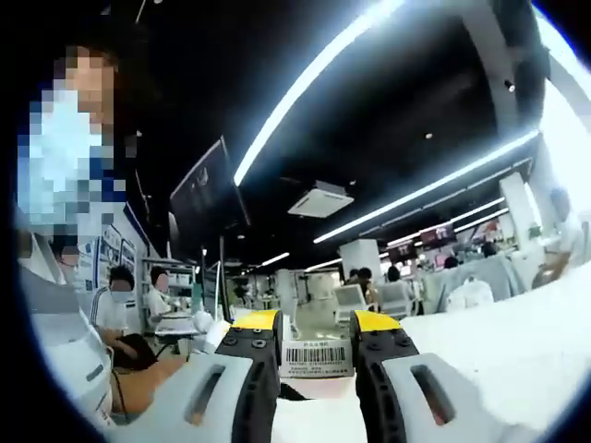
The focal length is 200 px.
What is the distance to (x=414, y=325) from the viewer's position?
29.39 inches

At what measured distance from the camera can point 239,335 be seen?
0.246 ft

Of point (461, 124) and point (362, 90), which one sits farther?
point (461, 124)

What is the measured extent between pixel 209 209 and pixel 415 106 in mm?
2444

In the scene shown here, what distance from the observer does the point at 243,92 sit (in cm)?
150.1

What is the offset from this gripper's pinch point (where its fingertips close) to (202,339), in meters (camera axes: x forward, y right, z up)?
(0.078, -0.167, -0.104)

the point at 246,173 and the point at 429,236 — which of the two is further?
the point at 429,236

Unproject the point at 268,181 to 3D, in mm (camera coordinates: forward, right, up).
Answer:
(2989, -734, 686)

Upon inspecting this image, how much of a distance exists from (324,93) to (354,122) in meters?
0.565

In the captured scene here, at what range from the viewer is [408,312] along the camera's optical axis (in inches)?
89.01

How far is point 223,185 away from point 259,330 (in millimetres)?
707

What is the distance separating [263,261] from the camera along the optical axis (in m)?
4.808

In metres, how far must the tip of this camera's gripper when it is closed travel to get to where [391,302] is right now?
2.768

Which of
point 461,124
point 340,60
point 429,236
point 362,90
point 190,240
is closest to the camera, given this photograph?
point 190,240

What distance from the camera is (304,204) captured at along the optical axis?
11.481 ft

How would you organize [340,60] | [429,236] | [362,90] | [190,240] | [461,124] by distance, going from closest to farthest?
[190,240]
[340,60]
[362,90]
[461,124]
[429,236]

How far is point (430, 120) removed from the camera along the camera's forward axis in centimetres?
204.9

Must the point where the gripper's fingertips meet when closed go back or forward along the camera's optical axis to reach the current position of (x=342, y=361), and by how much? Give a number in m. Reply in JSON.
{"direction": "back", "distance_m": 0.049}

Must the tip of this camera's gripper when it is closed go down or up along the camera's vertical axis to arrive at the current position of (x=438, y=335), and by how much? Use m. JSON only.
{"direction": "down", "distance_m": 0.344}

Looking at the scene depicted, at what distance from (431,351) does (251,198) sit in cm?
339.5

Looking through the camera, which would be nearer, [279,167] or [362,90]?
[362,90]

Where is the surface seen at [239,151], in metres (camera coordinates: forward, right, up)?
(2.254, -0.959, 0.932)

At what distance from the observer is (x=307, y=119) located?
6.568 ft

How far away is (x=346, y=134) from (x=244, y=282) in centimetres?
419.3

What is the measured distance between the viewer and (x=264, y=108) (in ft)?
5.681

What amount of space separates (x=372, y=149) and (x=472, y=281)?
2.247 meters

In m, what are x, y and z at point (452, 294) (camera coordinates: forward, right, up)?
(0.825, 0.751, -0.382)
